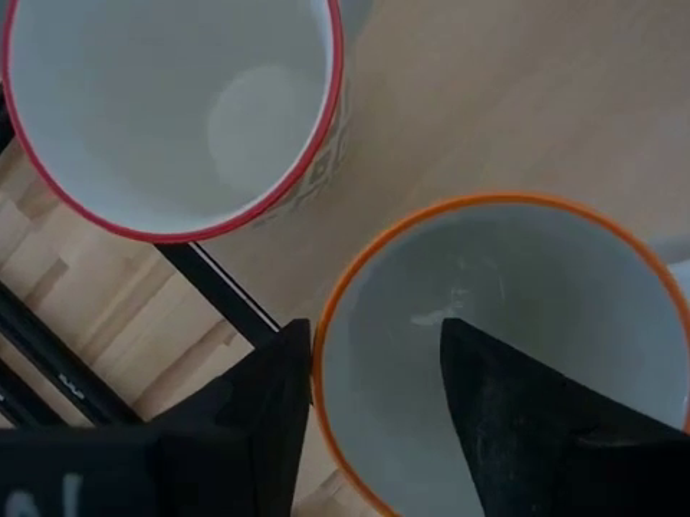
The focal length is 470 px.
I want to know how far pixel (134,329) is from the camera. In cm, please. 38.7 centimetres
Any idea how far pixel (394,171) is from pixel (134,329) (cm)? 28.4 centimetres
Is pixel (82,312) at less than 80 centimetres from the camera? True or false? true
